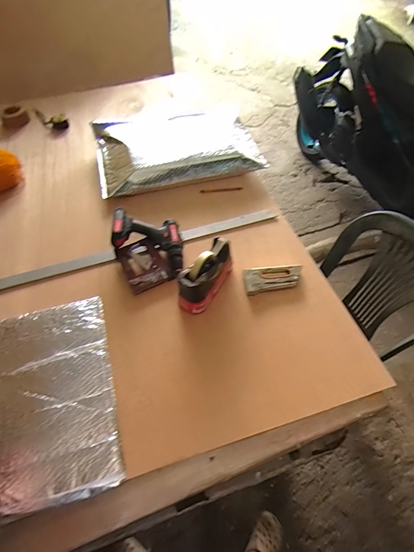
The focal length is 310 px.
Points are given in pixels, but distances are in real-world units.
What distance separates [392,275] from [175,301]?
0.77 m

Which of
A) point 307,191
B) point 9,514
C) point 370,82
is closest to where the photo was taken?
point 9,514

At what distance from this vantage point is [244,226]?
3.370 feet

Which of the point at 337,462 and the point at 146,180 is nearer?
the point at 146,180

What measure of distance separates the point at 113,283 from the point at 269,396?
1.677 feet

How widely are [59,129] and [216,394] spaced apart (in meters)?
1.39

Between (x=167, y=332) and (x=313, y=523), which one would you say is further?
(x=313, y=523)

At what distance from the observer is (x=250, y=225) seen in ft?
3.38

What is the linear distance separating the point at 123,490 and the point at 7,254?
88.8 centimetres

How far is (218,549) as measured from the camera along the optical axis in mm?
1142

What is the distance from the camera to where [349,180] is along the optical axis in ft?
7.90

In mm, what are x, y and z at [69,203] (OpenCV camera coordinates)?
(-511, -267, 1150)

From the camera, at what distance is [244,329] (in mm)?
814

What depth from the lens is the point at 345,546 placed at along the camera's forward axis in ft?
3.74

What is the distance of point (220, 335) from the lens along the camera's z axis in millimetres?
799

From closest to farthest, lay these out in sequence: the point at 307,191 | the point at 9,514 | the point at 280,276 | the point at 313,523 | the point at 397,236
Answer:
1. the point at 9,514
2. the point at 280,276
3. the point at 397,236
4. the point at 313,523
5. the point at 307,191

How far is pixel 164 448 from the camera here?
657mm

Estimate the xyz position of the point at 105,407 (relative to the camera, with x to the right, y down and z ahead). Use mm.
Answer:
(-224, 292, 687)

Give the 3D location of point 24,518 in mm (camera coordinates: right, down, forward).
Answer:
(-338, 449, 574)

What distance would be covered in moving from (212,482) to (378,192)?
1891mm

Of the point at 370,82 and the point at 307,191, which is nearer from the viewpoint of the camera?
the point at 370,82

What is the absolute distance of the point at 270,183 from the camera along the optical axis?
231.3 centimetres

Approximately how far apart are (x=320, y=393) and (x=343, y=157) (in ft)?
5.88
